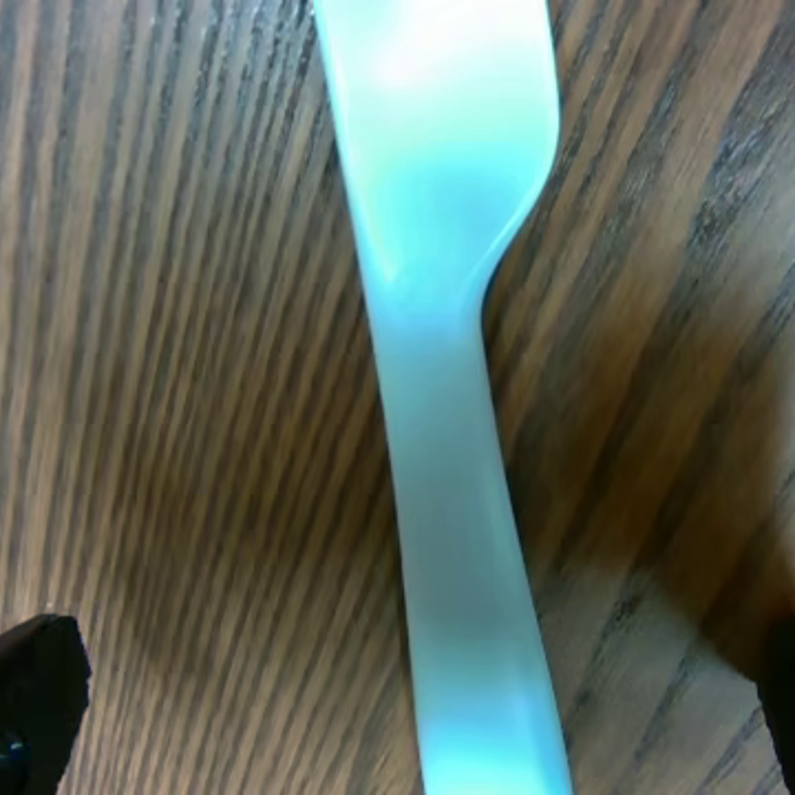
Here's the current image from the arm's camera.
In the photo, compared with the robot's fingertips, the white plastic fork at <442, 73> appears higher.
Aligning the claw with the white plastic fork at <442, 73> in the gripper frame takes 0.00 meters to the right and 0.07 meters up.
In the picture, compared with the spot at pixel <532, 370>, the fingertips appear lower.
